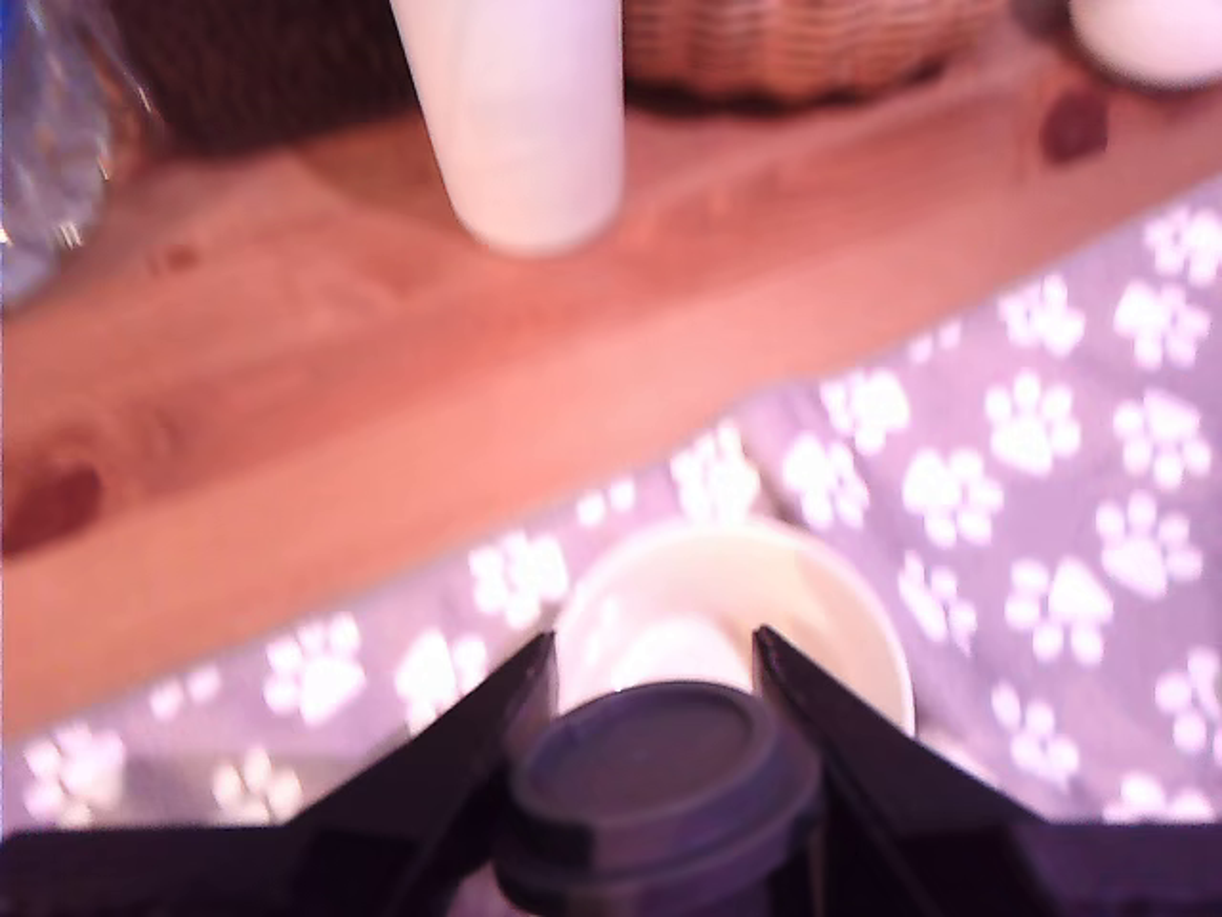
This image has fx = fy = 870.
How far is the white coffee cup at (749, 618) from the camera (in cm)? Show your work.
True size ≈ 7.7 cm
Edges: (567, 608), (891, 626)
Size in the image = sqrt((891 - 567)^2 + (626 - 608)^2) = 324 px
Distance from the camera = focal length * true size / size in the image = 870 * 7.7 / 324 = 20.7 cm
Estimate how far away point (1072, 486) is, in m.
0.286
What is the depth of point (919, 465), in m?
0.292
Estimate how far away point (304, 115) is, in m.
0.358
